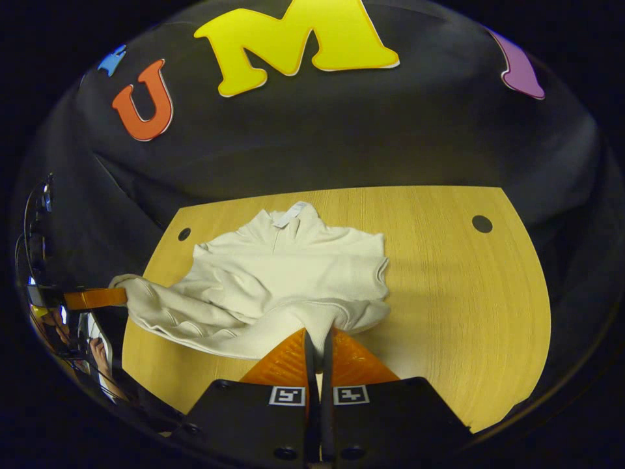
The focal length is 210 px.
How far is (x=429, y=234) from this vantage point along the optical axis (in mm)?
403

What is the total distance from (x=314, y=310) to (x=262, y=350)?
0.227 feet

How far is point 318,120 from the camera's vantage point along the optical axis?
38.8cm

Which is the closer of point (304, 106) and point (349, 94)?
point (349, 94)

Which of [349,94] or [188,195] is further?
[188,195]

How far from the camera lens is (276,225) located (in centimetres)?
50.7

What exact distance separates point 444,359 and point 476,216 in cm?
37.7

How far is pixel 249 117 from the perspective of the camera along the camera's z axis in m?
0.396

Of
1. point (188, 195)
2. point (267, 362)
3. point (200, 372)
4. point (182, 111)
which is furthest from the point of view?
point (188, 195)

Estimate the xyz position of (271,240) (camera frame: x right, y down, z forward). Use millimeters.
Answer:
(-96, 16, 484)

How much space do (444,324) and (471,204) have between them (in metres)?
0.353

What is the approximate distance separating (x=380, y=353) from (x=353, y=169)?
46.1 cm

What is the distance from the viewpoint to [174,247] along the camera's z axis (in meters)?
0.570

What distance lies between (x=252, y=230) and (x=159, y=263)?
362mm

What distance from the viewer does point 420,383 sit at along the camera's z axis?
57 millimetres

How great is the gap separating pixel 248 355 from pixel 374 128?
0.485 metres

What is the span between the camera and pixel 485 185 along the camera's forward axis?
437 mm

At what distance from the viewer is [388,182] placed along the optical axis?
1.677ft

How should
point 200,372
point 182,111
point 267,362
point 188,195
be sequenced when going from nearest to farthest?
point 267,362 < point 200,372 < point 182,111 < point 188,195

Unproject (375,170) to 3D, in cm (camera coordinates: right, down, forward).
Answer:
(15.8, -18.3, 48.4)

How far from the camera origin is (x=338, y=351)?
0.103 metres

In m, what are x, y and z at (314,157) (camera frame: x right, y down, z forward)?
(0.005, -0.212, 0.480)

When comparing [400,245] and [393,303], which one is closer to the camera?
[393,303]
